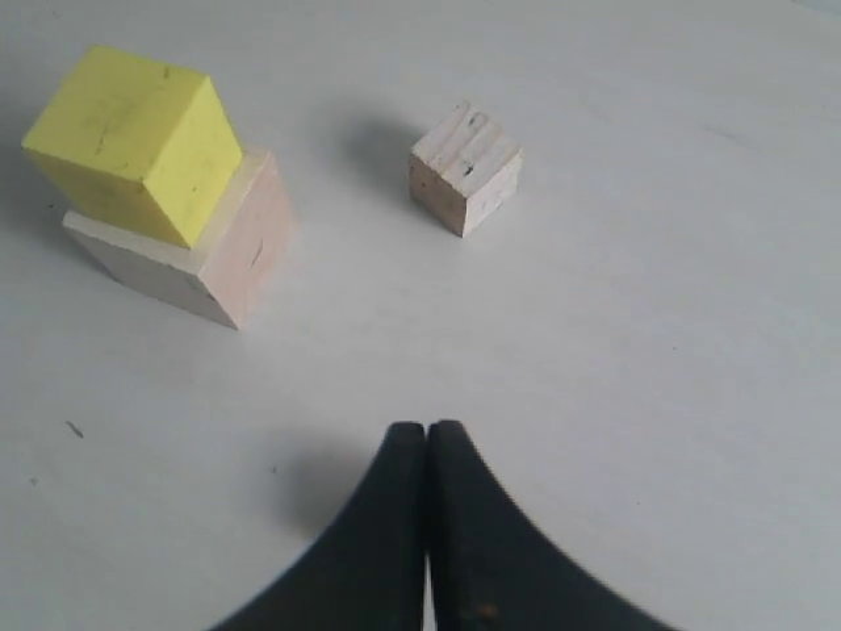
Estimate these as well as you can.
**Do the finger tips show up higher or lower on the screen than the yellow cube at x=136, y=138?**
lower

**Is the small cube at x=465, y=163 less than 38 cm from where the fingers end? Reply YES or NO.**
YES

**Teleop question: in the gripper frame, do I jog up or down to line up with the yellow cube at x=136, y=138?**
up

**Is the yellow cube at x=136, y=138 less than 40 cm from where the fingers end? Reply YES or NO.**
YES

